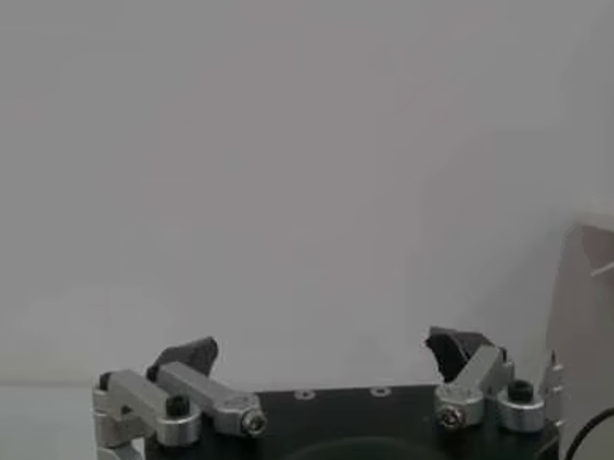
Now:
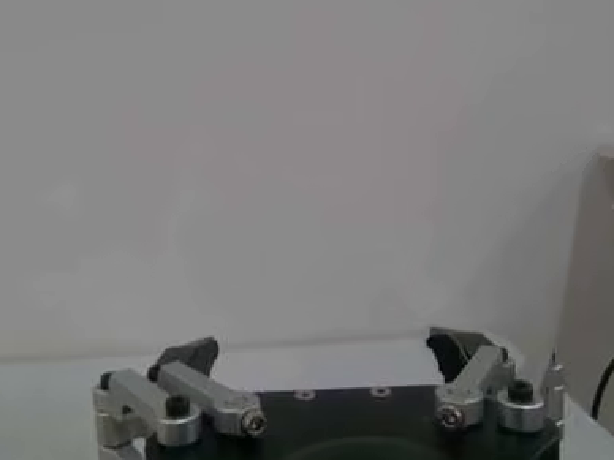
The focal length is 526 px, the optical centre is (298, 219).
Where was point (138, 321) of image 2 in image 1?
[112, 353]
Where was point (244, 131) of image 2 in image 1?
[231, 175]
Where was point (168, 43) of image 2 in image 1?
[165, 86]
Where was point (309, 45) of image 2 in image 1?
[299, 97]
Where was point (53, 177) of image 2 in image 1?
[42, 205]
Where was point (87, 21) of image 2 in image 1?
[90, 60]
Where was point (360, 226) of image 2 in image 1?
[338, 275]
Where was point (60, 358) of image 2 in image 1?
[32, 384]
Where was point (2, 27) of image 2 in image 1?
[10, 61]
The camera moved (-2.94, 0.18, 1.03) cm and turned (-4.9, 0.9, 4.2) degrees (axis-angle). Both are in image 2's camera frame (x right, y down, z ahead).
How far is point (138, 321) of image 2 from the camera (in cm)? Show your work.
In image 1: (112, 353)
Lens distortion: small
With the camera's turn undone = (112, 353) rotated by (4.9, -0.9, -4.2) degrees = (115, 320)
Shift in x = 115 - 138 = -23 px
Pixels from centre = 115 - 298 = -183 px
Depth = (focal length * move right - pixels from centre * move ahead) / shift = (526 * (-2.94) - (-183) * 1.03) / (-23) = (-1546.44 - (-188.49)) / (-23) = -1357.95 / (-23) = 59.0 cm
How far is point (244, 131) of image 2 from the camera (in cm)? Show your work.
In image 1: (231, 175)
Lens distortion: small
With the camera's turn undone = (231, 175) rotated by (4.9, -0.9, -4.2) degrees = (217, 135)
Shift in x = 217 - 244 = -27 px
Pixels from centre = 217 - 298 = -81 px
Depth = (focal length * move right - pixels from centre * move ahead) / shift = (526 * (-2.94) - (-81) * 1.03) / (-27) = (-1546.44 - (-83.43)) / (-27) = -1463.01 / (-27) = 54.2 cm
